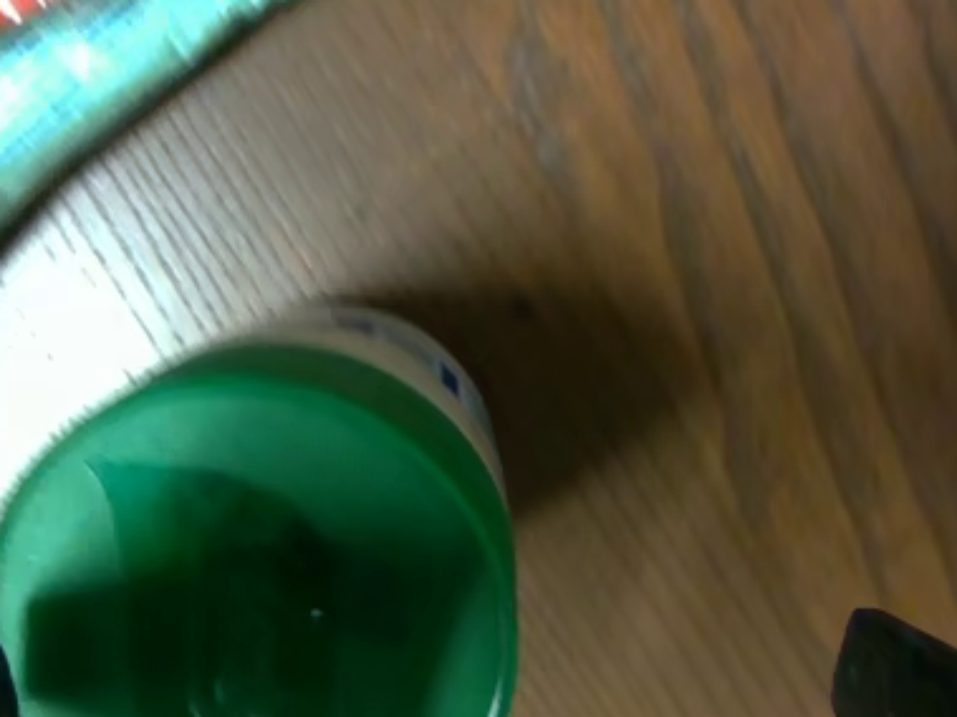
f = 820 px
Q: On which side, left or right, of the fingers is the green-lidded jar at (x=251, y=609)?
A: left
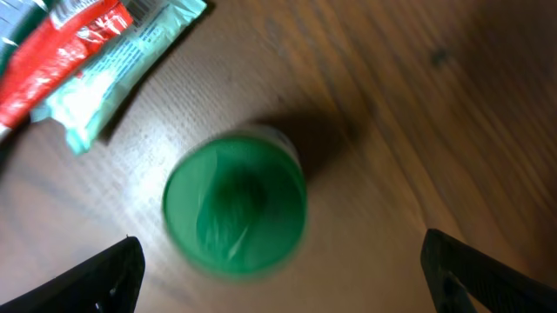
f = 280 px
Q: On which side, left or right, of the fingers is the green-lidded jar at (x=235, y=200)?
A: left
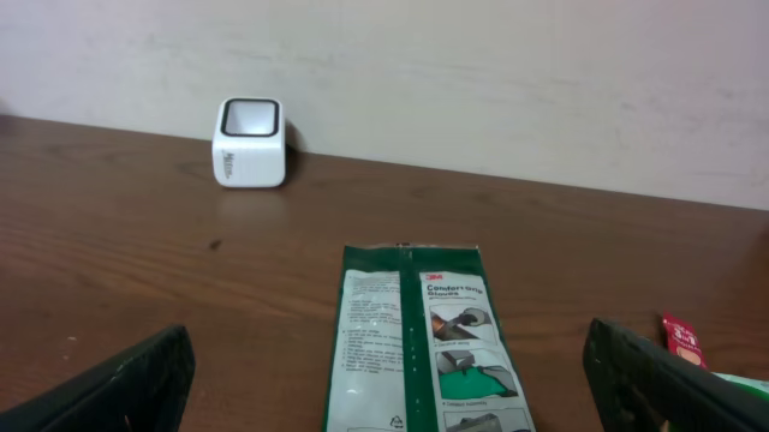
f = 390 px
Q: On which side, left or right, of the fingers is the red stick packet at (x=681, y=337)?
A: right
